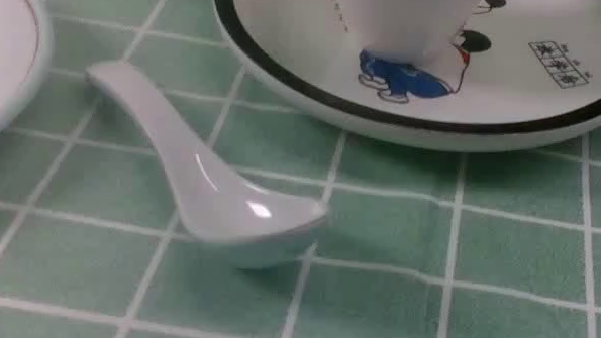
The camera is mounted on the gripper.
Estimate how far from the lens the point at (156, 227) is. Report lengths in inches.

12.4 inches, roughly.

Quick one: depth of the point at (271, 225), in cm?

28.8 centimeters or so.

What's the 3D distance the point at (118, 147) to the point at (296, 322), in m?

About 0.106 meters, straight-line.

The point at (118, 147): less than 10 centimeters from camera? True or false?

false

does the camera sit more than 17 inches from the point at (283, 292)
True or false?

false

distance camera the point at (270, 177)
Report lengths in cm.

Roughly 33.6 centimeters.

